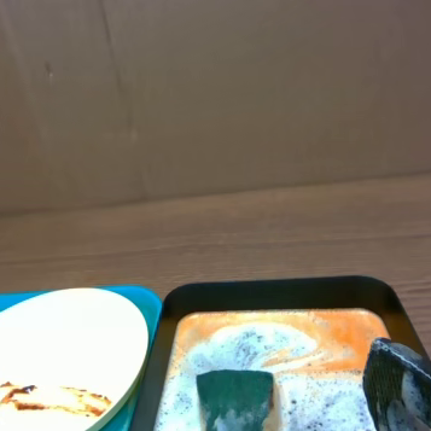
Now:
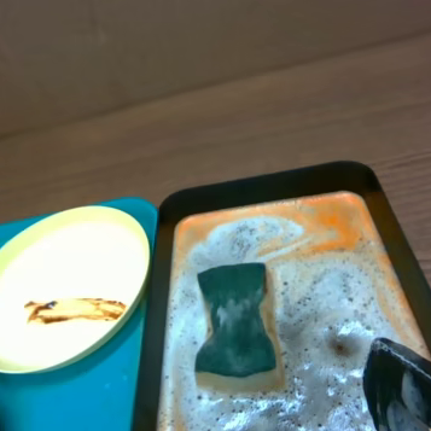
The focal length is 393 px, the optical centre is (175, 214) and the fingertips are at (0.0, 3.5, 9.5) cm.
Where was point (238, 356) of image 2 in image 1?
out of view
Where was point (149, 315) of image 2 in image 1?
[135, 417]
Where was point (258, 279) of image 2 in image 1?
[265, 391]
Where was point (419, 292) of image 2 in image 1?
out of view
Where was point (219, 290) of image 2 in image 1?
[219, 397]
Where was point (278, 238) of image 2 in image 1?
[288, 349]
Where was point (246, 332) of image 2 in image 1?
out of view
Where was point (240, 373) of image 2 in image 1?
out of view
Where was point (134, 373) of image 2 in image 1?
out of view
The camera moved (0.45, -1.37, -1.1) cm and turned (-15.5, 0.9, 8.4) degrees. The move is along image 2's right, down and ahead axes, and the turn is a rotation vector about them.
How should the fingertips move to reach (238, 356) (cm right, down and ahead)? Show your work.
Match in image 1: out of view, so can't triangulate
Depth by eye ≈ 25.1 cm
Right of the camera = (x − centre x) × depth / focal length = (238 − 175) × 25.1 / 393 = 4.0 cm
Down from the camera = (y − centre y) × depth / focal length = (356 − 214) × 25.1 / 393 = 9.1 cm
From the fingertips = (right, down, depth) − fingertips = (4.0, 9.1, 25.1) − (0.0, 3.5, 9.5) = (4.0, 5.6, 15.6) cm
Between the fingers? no
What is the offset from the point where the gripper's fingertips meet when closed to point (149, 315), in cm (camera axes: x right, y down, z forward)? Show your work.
Match in image 1: (135, 417)
Lens distortion: small
Without the rotation = (135, 417) rotated by (15.5, -0.9, -8.4) degrees = (153, 300)
Disparity in y = 300 − 315 = -15 px
Pixels from centre = 300 − 214 = 86 px
Depth = (focal length × move down − pixels from centre × move ahead) / disparity = (393 × (-1.37) − 86 × (-1.1)) / (-15) = (-538.41 − (-94.6)) / (-15) = -443.81 / (-15) = 29.6 cm
Right of the camera = (x − centre x) × depth / focal length = (149 − 175) × 29.6 / 393 = -2.0 cm
Down from the camera = (y − centre y) × depth / focal length = (315 − 214) × 29.6 / 393 = 7.6 cm
From the fingertips = (right, down, depth) − fingertips = (-2.0, 7.6, 29.6) − (0.0, 3.5, 9.5) = (-2.0, 4.1, 20.1) cm
Between the fingers? no
